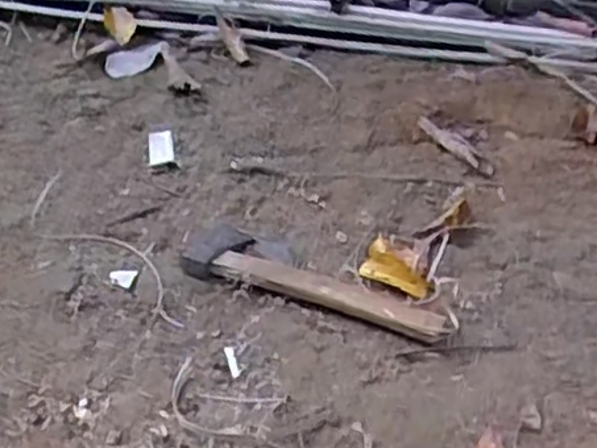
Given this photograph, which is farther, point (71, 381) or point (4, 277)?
point (4, 277)

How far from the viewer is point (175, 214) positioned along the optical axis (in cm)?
95.5

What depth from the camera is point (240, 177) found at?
1000 millimetres

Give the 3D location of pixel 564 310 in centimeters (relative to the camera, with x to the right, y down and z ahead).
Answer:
(26.2, 8.5, 82.6)

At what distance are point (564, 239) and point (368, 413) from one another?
34.2 cm

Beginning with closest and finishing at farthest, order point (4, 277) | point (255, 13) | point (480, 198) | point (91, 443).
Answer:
point (91, 443)
point (4, 277)
point (480, 198)
point (255, 13)

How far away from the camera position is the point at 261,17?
1373mm

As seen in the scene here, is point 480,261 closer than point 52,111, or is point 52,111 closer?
point 480,261

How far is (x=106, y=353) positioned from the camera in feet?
2.525

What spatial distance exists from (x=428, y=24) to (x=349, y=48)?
17.4 cm

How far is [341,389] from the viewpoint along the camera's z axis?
0.741 meters

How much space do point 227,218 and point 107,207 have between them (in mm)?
140

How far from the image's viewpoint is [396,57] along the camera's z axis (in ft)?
4.245

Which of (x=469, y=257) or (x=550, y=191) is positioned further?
(x=550, y=191)

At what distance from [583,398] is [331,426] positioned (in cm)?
22.8

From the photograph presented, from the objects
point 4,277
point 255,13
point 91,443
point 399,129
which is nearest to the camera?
point 91,443

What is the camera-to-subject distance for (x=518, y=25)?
1389 mm

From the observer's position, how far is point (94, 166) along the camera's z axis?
1026 mm

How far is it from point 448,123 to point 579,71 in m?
0.264

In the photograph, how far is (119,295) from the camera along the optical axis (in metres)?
0.840

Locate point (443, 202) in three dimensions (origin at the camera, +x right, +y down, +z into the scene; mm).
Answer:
(167, -25, 972)

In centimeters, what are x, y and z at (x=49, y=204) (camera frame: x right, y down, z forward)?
(-28.1, -2.2, 96.2)

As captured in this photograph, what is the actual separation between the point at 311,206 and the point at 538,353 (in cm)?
30.9
